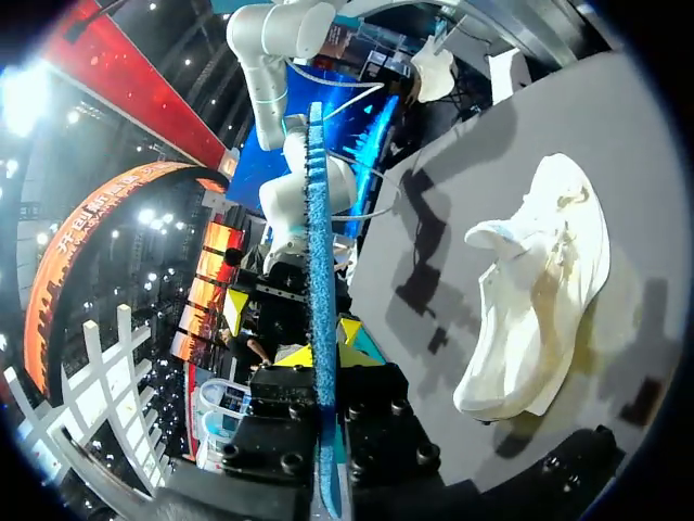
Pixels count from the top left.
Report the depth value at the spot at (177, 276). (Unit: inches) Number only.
218.6
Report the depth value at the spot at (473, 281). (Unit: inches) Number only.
12.7
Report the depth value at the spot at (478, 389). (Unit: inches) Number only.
5.7
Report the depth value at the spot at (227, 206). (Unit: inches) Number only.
237.2
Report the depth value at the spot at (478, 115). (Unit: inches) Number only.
14.5
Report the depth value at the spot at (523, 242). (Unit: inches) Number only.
5.0
